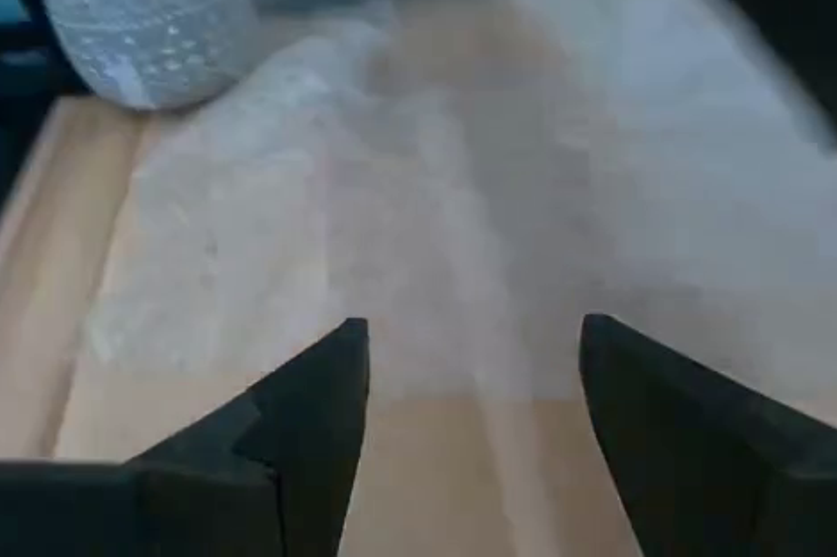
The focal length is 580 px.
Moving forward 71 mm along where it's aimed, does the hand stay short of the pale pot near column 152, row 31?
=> yes
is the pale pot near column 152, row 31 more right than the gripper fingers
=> no
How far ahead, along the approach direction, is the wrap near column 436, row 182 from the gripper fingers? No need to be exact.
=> about 0.14 m
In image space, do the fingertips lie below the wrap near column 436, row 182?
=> yes
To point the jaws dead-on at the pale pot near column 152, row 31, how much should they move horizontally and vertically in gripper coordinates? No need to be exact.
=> left by 0.13 m / up by 0.05 m
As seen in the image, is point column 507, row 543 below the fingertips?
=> yes
